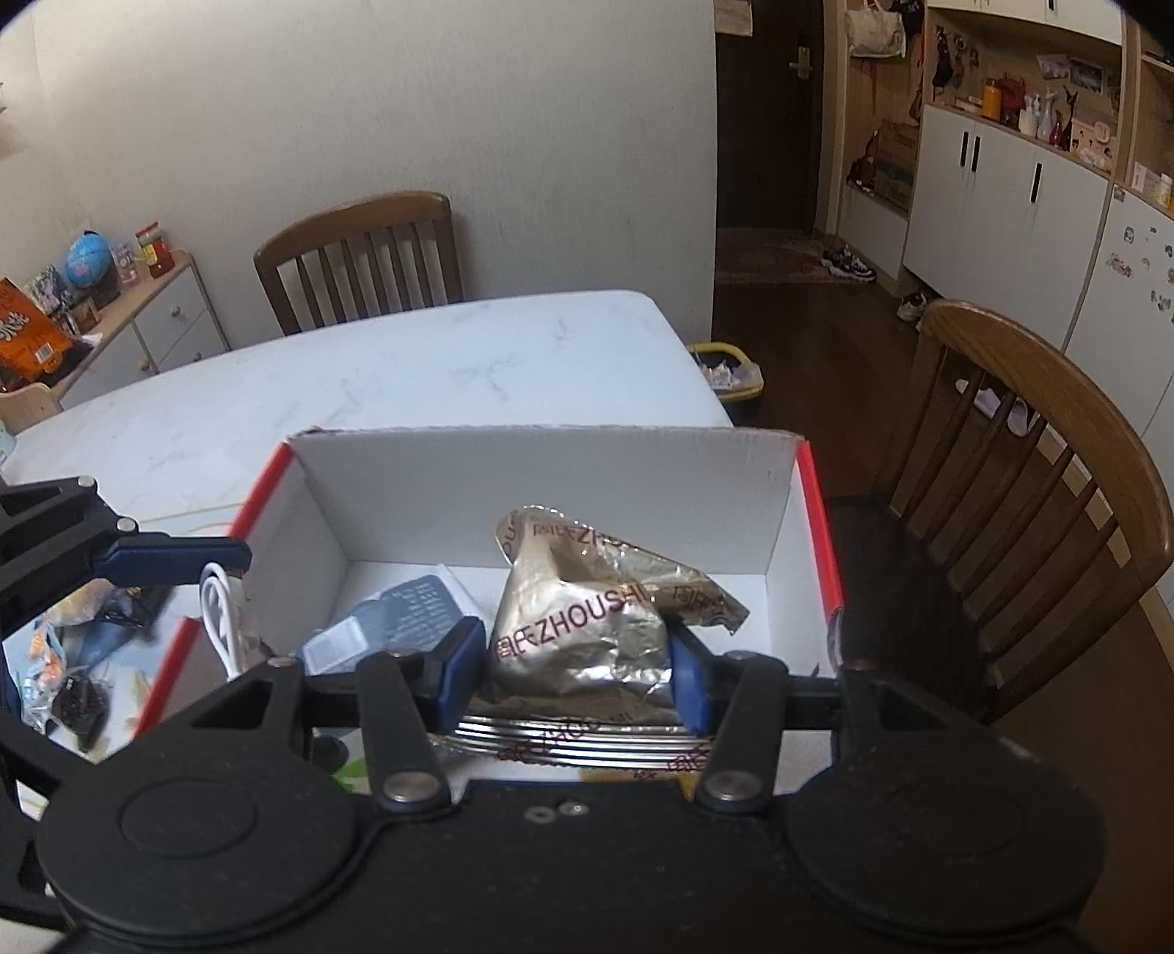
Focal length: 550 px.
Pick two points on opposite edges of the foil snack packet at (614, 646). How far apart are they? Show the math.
Real size ≈ 4.8 cm
Edge pixels: (607, 721), (625, 541)
Size in pixels = √((625 − 607)² + (721 − 541)²) = 181 px
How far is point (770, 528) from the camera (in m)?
0.29
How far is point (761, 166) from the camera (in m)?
2.37
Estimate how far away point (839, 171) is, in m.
2.23
